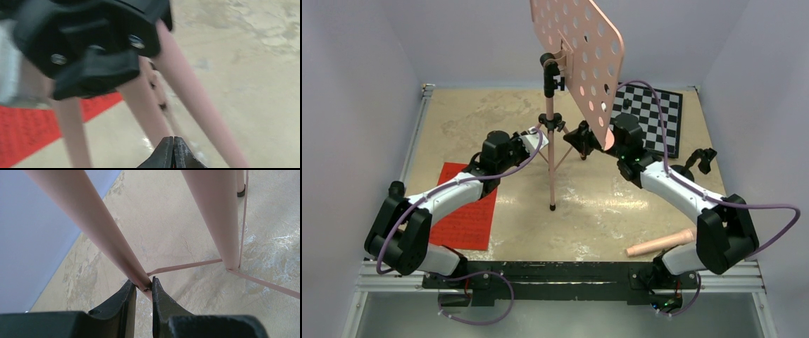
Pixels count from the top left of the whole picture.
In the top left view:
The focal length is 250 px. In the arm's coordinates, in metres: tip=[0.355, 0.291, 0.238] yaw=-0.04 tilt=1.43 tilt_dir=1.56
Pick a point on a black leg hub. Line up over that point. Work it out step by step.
Black leg hub: pixel (91, 27)
Spot straight below the gripper: (170, 156)
Gap right in the image: about -0.017 m
Gap up in the image: about 0.012 m
Image right, in the arm's axes = (cos(yaw), sin(yaw)) = (cos(-0.04), sin(-0.04)) = (0.999, -0.040)
Image up, in the arm's axes = (-sin(yaw), cos(yaw)) = (0.040, 0.999)
Move = gap right * image right + gap up * image up = -0.017 * (0.999, -0.040) + 0.012 * (0.040, 0.999) = (-0.017, 0.013) m
Target = tip + move = (0.355, 0.291) + (-0.017, 0.013) = (0.338, 0.304) m
Length of the move = sqrt((-0.017)^2 + 0.013^2) = 0.021 m
Lined up before moving (within 0.02 m)? 0.021 >= 0.02, so no
